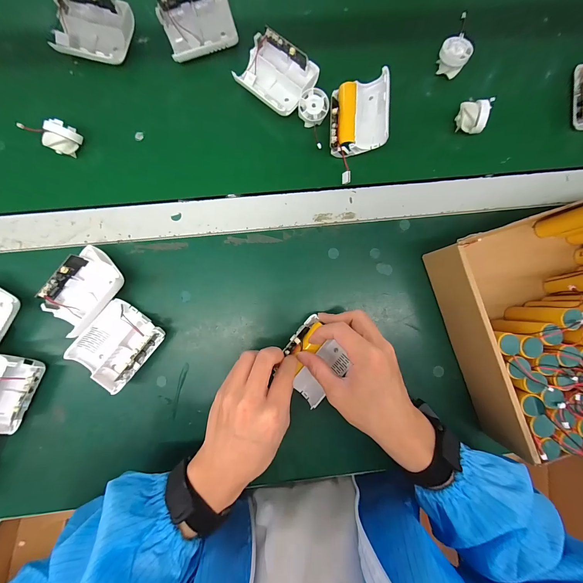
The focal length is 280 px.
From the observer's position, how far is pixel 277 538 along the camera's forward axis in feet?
0.793

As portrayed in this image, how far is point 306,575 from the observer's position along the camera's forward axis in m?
0.219

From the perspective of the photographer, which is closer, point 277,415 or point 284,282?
point 277,415

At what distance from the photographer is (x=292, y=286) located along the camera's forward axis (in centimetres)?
34.6

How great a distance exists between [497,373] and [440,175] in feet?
0.781

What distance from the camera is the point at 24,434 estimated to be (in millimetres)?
317

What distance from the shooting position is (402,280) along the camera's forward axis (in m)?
0.345

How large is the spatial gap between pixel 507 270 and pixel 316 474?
0.346m

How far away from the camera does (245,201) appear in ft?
1.104

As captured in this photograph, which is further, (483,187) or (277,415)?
(483,187)

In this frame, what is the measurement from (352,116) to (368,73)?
0.287 ft

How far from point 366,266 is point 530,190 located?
0.747ft

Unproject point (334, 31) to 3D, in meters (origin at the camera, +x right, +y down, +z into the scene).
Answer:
(0.055, -0.331, 0.356)

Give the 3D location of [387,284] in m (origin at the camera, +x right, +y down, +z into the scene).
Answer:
(0.118, -0.009, 0.344)

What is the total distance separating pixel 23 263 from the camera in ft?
1.064

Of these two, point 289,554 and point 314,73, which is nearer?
point 289,554

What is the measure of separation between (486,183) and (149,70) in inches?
17.40

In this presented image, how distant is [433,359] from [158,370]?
328 millimetres

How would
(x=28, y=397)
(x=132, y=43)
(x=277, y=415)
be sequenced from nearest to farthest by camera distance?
(x=277, y=415) < (x=28, y=397) < (x=132, y=43)

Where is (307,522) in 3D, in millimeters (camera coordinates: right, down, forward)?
(15, 218, 264)

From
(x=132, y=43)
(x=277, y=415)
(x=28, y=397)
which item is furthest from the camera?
(x=132, y=43)

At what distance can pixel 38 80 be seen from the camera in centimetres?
33.3

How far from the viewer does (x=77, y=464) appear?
0.318 metres
